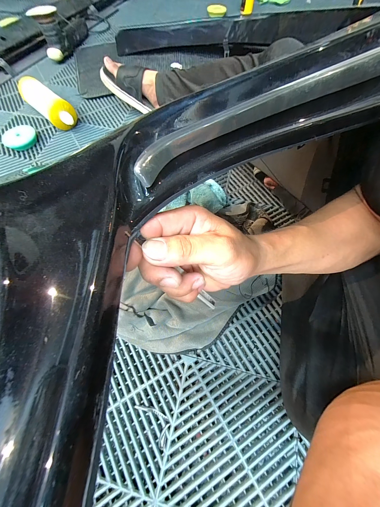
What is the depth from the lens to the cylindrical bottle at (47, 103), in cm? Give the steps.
Edges: (19, 78), (75, 125)
Actual size across the view ≈ 23.9 cm
Size in pixels = √((75 − 19)² + (125 − 78)²) = 73 px
Focal length ≈ 200 px
Depth = focal length × actual size / size in pixels = 200 × 23.9 / 73 = 65.5 cm
